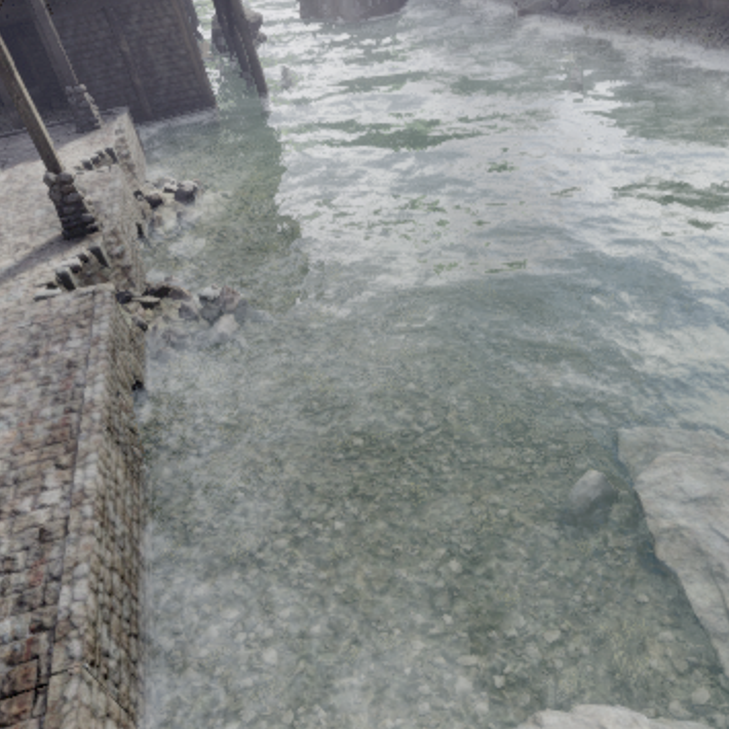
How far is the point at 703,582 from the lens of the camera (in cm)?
756

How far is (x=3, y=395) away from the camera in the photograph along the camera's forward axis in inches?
424

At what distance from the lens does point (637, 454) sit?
981 centimetres

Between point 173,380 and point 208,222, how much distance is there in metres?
8.44

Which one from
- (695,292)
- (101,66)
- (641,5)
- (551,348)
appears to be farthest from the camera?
(641,5)

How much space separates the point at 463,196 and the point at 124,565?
15.3 meters

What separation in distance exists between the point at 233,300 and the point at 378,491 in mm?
6827

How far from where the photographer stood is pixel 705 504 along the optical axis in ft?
27.6

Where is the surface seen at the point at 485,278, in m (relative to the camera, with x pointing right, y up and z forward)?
(2.89, 1.88, 15.72)

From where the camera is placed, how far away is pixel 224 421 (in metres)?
12.1

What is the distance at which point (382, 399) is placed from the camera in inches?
480

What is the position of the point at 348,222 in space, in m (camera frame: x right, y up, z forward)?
(-0.35, 3.77, 19.60)

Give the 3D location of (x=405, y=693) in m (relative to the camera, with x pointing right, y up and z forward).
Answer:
(0.48, -3.85, 7.12)

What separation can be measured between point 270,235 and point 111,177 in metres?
4.22

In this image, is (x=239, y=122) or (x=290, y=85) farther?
(x=290, y=85)

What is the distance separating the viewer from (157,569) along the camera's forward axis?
30.1 ft

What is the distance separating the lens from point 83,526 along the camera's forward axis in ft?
25.2

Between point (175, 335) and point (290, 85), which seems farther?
point (290, 85)

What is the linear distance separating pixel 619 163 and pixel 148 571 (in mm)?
17853

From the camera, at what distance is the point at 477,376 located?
40.8ft

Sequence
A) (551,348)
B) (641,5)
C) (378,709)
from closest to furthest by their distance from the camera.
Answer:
1. (378,709)
2. (551,348)
3. (641,5)

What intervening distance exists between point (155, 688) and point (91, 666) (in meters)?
1.65
